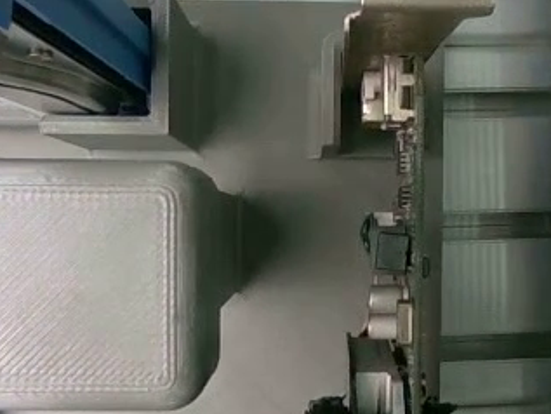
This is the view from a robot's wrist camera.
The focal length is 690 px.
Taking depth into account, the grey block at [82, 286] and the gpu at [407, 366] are 3 inches apart.
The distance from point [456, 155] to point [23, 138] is 5 inches.
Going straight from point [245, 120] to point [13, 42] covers 4 inches.
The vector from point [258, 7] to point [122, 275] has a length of 6 inches.
